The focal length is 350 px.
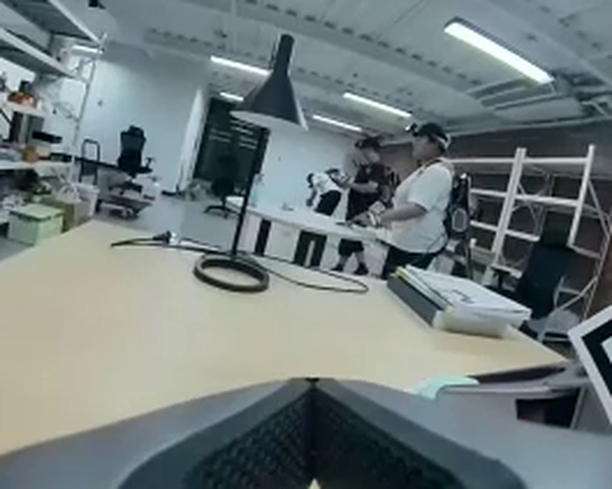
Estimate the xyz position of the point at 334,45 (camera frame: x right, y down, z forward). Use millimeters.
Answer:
(368, -2523, 4004)

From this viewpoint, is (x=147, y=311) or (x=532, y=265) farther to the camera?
(x=532, y=265)

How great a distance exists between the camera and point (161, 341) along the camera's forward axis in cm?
39.2

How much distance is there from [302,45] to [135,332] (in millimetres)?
5065

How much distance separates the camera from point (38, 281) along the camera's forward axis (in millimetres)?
418

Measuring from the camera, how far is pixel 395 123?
515.9 centimetres

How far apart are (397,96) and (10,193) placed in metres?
5.04

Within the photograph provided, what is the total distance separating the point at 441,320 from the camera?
0.66m

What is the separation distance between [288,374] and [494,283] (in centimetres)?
390.0

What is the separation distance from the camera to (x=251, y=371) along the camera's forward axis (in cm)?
38.9

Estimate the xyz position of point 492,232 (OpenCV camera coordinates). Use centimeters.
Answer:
(249.1, -12.1, 436.3)

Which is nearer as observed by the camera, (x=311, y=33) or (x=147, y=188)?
(x=311, y=33)

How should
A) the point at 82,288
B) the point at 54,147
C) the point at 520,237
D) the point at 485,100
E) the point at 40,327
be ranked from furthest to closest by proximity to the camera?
1. the point at 485,100
2. the point at 520,237
3. the point at 54,147
4. the point at 82,288
5. the point at 40,327

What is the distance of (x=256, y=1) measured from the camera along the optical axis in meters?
3.66

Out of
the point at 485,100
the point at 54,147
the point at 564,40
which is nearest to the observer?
the point at 564,40

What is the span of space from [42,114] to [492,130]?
5.76m

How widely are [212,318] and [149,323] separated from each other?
93mm

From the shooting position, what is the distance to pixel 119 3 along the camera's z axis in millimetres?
3955

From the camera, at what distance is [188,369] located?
357mm

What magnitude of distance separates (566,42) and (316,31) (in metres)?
2.85

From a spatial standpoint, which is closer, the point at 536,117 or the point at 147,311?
the point at 147,311

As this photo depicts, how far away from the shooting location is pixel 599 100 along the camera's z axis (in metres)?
2.89

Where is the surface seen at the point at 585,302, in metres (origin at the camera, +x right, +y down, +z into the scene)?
(3.034, 0.696, 3.241)
